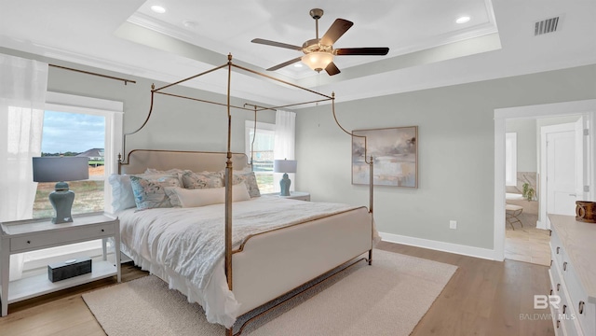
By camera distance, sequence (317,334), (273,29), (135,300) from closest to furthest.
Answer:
(317,334), (135,300), (273,29)

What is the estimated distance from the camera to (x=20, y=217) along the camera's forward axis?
9.37ft

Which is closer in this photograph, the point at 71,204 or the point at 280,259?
the point at 280,259

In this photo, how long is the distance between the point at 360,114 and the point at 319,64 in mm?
2565

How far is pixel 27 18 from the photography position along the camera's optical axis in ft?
8.01

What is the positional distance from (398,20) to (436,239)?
10.2ft

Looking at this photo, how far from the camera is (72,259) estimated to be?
3.32 m

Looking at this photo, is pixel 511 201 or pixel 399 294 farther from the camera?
pixel 511 201

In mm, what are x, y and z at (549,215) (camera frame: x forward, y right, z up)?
(2451, 2125, -397)

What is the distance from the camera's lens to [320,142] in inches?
222

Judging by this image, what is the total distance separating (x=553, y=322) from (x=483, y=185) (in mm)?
2055

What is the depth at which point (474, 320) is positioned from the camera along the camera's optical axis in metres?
2.36

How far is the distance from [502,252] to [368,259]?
5.88ft

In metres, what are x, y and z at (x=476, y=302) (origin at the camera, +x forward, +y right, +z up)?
(2.66, 1.63, -1.23)

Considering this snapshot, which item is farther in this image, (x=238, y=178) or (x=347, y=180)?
(x=347, y=180)

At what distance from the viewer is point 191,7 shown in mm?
2736

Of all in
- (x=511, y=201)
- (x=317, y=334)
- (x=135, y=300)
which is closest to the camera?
(x=317, y=334)

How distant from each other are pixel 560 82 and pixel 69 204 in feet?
18.1

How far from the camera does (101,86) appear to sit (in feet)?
11.4

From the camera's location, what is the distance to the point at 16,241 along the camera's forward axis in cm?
239

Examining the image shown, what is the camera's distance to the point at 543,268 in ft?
11.7

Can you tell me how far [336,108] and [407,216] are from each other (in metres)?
2.26

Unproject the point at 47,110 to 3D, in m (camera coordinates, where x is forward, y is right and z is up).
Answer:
(3.18, -2.74, 0.63)
